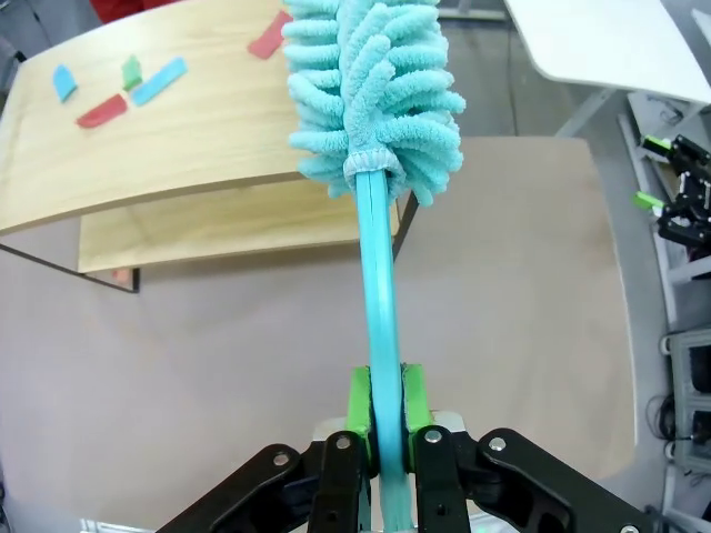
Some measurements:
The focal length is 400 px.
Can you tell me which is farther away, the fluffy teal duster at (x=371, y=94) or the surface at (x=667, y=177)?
surface at (x=667, y=177)
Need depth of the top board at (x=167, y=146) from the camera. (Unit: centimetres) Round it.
25
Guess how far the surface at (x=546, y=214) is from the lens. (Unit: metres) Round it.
0.61
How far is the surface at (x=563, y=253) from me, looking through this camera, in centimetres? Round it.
60
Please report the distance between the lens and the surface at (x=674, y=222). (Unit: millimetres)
378
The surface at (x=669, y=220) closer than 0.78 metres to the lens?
Yes
